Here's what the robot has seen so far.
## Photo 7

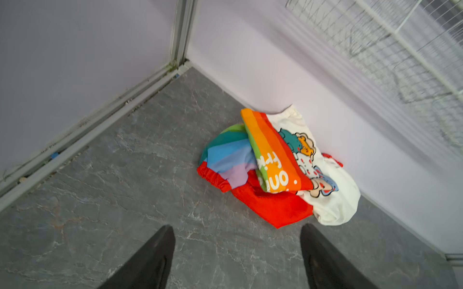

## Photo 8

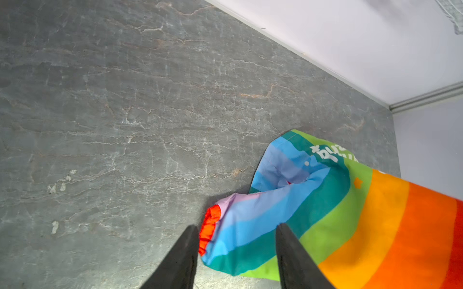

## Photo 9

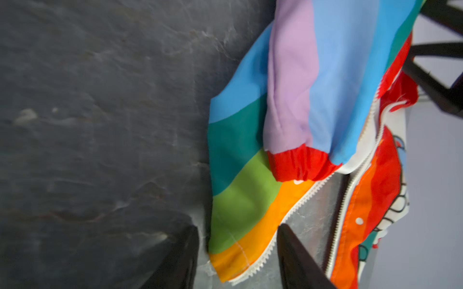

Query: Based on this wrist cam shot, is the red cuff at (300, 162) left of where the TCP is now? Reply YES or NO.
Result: NO
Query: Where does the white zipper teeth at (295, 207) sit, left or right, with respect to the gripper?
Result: right
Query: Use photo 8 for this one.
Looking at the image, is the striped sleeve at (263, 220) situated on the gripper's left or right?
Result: right
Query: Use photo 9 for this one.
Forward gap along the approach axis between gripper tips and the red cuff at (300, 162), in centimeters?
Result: approximately 2.1 centimeters
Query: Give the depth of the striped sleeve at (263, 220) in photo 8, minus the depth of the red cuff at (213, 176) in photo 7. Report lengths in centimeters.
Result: -5.2 centimeters
